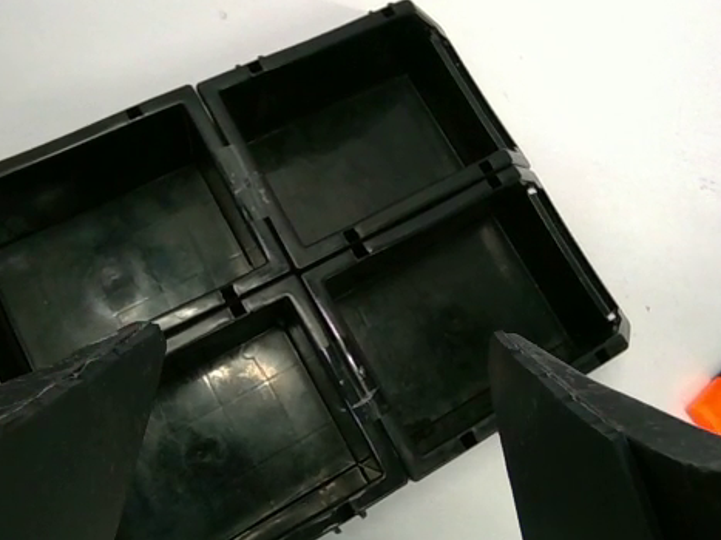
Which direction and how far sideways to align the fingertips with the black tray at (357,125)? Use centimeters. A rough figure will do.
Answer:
Right: 1 cm
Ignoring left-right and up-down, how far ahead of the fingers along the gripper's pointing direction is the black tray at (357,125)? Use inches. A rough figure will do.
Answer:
10 in
